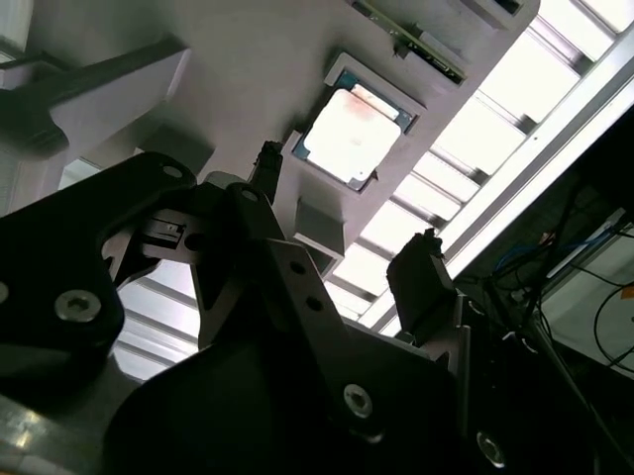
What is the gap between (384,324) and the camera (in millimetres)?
320

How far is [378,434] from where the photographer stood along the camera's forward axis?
0.199 ft

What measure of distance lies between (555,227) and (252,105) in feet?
4.223

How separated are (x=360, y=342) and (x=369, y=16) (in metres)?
0.166

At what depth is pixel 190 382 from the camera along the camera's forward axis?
0.202 feet

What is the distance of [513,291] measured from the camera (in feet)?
4.328

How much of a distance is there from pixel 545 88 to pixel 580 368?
5.579 ft

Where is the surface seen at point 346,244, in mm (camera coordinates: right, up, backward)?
(21, -6, -272)

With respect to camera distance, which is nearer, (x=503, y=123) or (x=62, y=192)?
(x=62, y=192)

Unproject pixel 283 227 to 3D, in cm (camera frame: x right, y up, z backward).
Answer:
(-2.1, 0.6, -26.5)

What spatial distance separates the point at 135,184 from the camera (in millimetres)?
93

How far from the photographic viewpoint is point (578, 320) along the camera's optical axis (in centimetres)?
126.9

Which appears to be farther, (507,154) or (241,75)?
(507,154)

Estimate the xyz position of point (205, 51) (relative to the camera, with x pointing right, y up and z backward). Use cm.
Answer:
(-5.8, 9.8, -20.7)

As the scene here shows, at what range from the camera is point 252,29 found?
20.1cm

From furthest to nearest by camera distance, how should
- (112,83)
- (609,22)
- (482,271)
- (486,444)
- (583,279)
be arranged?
(482,271), (583,279), (609,22), (112,83), (486,444)

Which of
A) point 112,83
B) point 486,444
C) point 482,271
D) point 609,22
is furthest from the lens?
point 482,271

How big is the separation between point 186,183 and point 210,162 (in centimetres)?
14.5

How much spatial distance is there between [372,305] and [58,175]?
9.59 inches

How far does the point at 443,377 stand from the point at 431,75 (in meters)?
0.154

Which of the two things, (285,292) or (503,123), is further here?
(503,123)

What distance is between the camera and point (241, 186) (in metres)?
0.113

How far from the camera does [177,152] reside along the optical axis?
222mm
